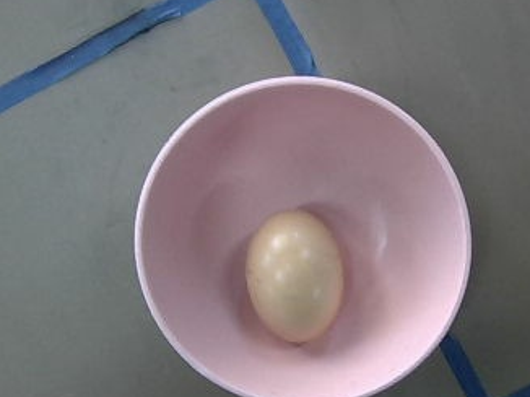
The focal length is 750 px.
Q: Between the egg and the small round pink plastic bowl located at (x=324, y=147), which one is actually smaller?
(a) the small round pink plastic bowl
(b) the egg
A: b
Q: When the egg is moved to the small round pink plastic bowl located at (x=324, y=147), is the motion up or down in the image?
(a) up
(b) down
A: a
